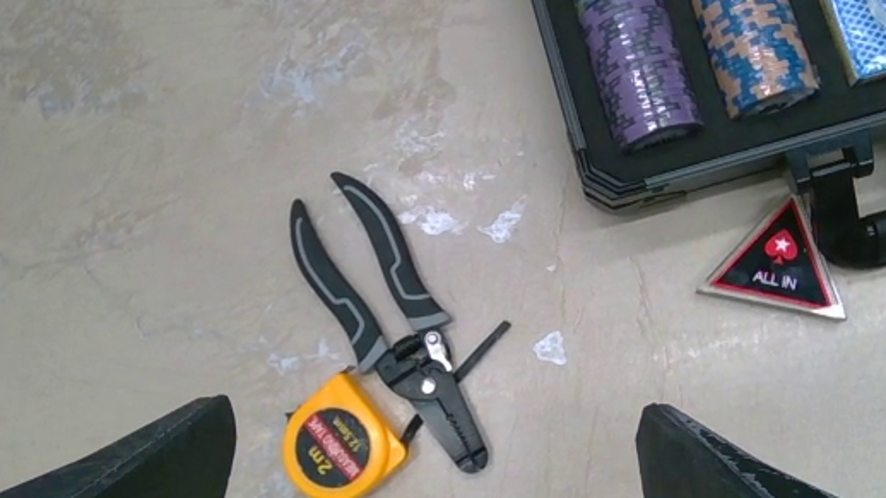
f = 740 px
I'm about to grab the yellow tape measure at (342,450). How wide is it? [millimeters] roughly 58 millimeters
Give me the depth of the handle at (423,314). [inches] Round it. roughly 15 inches
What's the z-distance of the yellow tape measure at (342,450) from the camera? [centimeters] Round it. roughly 37 centimeters
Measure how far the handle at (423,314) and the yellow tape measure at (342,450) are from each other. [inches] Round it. roughly 3 inches
